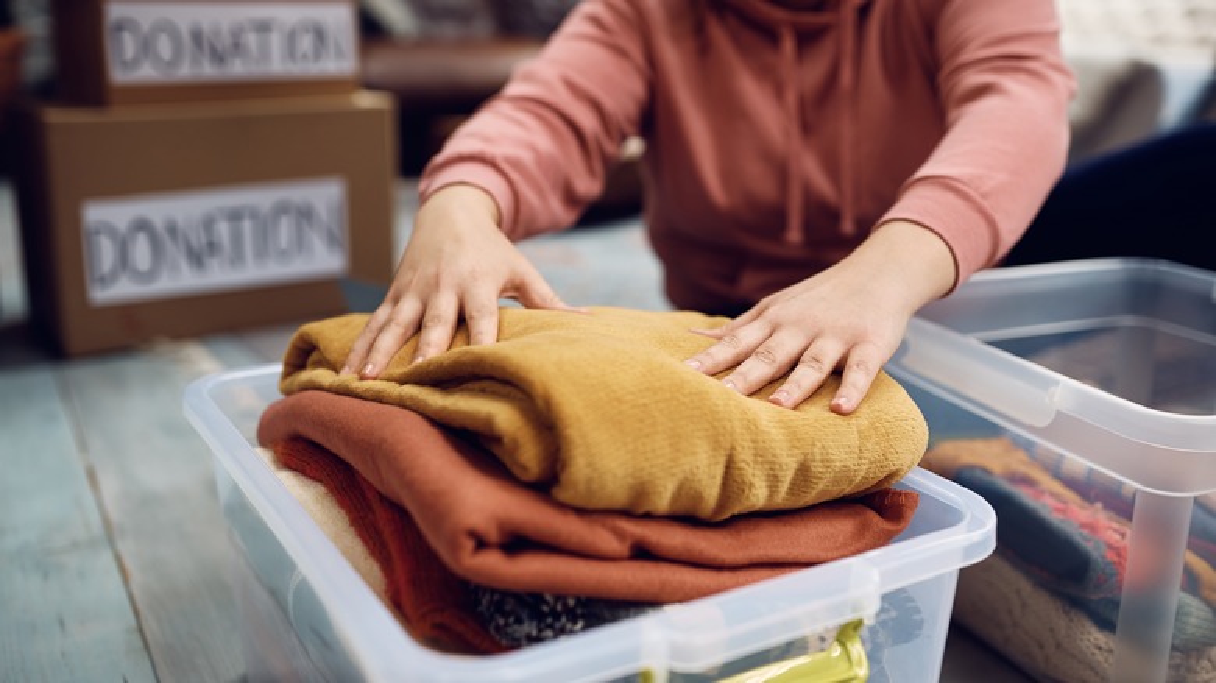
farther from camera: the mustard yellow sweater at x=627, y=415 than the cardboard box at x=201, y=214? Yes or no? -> no
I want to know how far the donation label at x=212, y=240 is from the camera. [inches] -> 79.4 inches
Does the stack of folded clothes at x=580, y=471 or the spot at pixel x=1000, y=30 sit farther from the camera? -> the spot at pixel x=1000, y=30
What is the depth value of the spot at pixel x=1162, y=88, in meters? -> 1.950 meters
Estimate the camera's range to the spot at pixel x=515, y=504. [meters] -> 0.829 meters
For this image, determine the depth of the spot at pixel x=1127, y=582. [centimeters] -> 103.7 centimeters
